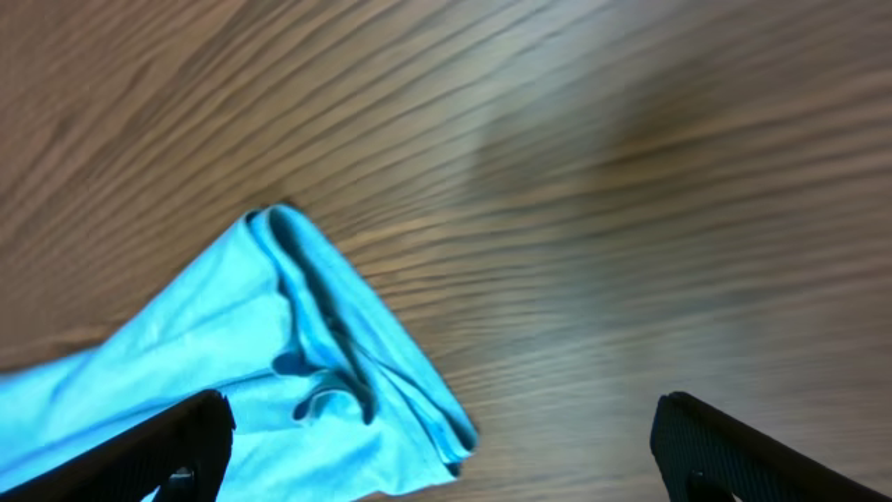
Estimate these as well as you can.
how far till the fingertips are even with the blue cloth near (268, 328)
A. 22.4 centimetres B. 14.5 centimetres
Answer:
B
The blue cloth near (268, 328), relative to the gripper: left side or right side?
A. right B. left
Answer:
B
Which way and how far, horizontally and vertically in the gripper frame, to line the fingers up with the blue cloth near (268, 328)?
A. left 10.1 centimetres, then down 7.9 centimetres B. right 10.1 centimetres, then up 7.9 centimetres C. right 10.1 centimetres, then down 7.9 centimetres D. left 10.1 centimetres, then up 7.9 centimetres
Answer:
A
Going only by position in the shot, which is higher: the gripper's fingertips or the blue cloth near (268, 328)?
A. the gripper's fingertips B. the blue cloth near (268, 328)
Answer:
B
